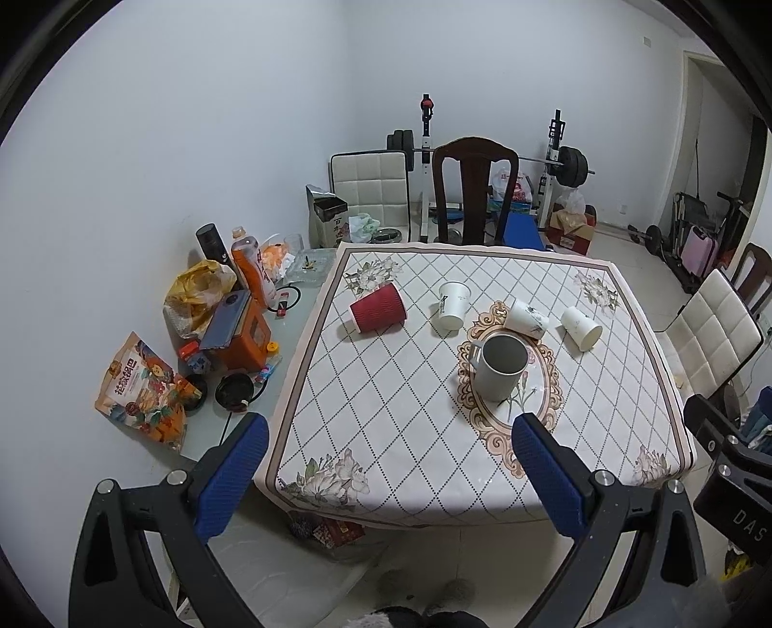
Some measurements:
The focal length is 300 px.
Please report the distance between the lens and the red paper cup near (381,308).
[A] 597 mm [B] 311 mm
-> [A] 597 mm
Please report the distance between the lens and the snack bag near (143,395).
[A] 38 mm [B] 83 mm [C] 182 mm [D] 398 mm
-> [D] 398 mm
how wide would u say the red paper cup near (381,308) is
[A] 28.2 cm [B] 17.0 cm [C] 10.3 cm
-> [C] 10.3 cm
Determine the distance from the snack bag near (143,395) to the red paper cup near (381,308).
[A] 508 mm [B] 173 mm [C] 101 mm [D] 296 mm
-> [A] 508 mm
